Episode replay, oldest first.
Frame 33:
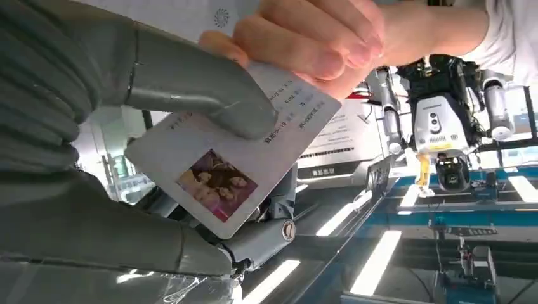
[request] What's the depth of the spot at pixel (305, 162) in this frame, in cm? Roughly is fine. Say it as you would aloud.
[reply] nine hundred thirteen centimetres
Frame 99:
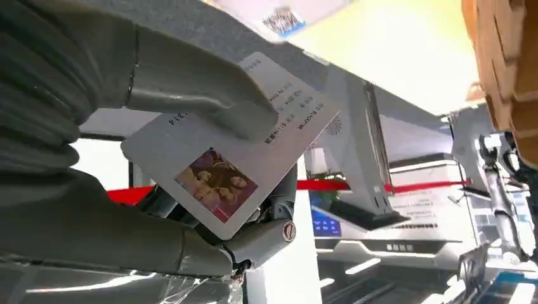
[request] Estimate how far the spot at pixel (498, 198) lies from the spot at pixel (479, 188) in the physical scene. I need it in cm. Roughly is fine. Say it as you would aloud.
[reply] one hundred thirty-eight centimetres
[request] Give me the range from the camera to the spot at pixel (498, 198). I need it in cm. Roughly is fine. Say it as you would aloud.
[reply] one hundred seventy-eight centimetres
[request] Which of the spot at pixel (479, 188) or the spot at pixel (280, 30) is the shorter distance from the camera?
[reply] the spot at pixel (280, 30)
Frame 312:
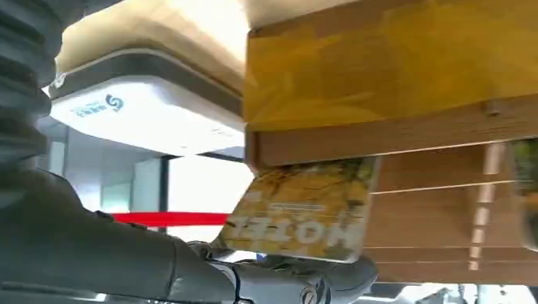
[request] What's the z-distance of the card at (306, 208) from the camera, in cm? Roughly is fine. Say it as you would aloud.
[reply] thirteen centimetres
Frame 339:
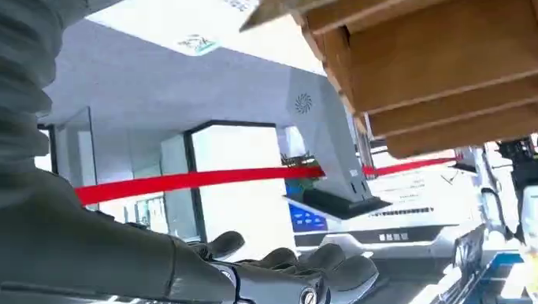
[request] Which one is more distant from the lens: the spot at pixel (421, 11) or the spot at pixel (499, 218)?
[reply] the spot at pixel (499, 218)
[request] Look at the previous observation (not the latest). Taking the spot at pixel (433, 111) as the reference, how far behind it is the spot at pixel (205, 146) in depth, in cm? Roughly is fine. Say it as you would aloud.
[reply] fourteen centimetres
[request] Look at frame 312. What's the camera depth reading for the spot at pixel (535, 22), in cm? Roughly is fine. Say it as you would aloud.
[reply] twelve centimetres
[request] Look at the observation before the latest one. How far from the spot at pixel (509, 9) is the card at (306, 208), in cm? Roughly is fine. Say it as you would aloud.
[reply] eleven centimetres
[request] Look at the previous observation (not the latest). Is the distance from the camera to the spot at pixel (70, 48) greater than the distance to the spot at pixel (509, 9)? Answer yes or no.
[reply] yes
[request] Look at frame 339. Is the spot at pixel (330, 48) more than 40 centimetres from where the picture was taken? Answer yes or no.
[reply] no
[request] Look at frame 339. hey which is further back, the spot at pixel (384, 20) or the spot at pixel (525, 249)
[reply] the spot at pixel (525, 249)
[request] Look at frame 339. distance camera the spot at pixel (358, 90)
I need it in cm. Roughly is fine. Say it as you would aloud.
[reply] twenty-one centimetres
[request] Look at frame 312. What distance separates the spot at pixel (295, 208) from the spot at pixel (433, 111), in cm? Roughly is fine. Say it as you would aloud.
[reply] seven centimetres
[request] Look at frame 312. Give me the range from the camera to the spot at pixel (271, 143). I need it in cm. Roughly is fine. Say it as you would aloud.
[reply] sixteen centimetres
